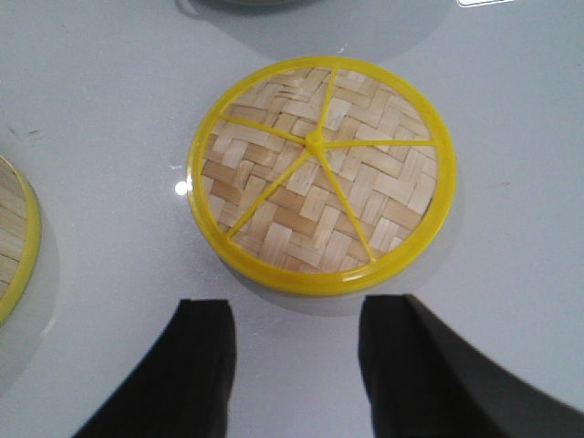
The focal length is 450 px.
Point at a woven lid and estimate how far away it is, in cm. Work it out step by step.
Location: (321, 161)
Opposite edges: (188, 175), (453, 175)
Span in pixels = 453 − 188 = 265 px
Actual span ≈ 21.9 cm
Depth = focal length × actual span ÷ span in pixels = 450 × 21.9 ÷ 265 = 37.2 cm
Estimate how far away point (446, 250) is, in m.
0.358
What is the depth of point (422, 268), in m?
0.354
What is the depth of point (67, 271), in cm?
37.6
